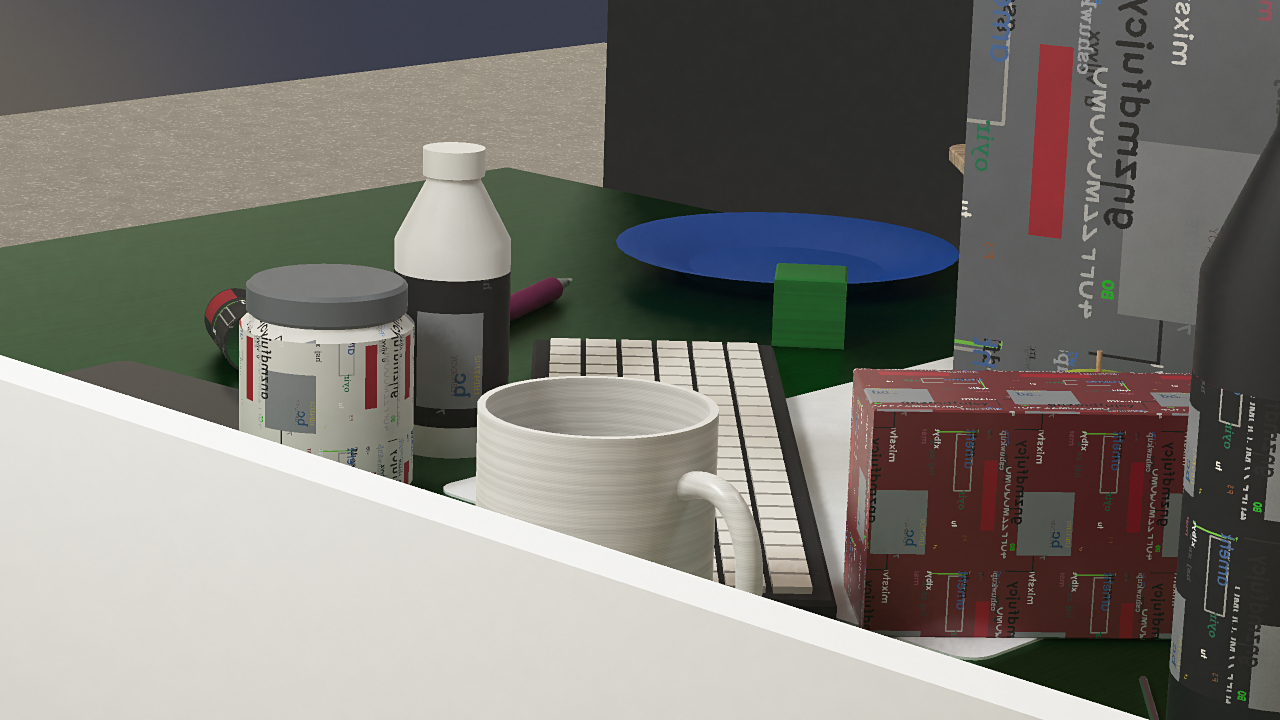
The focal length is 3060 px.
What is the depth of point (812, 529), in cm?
133.1
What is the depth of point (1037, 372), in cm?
127.6
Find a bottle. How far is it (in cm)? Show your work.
Location: (454, 298)
Edges: (452, 142), (452, 457)
Apparent span = 457 - 142 = 315 px
Physical span ~ 15.1 cm
Depth = focal length * physical span / apparent span = 3060 * 15.1 / 315 = 146.7 cm
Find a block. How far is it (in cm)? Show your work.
Location: (809, 306)
Edges: (807, 348), (811, 264)
Apparent span = sqrt((811 - 807)**2 + (348 - 264)**2) = 84 px
Physical span ~ 4.8 cm
Depth = focal length * physical span / apparent span = 3060 * 4.8 / 84 = 174.9 cm
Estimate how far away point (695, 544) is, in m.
1.134
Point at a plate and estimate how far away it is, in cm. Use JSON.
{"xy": [780, 237], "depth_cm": 196.2}
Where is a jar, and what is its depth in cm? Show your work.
Location: (330, 365)
Edges: (239, 372), (413, 374)
Apparent span = sqrt((413 - 239)**2 + (374 - 372)**2) = 174 px
Physical span ~ 7.8 cm
Depth = focal length * physical span / apparent span = 3060 * 7.8 / 174 = 137.2 cm
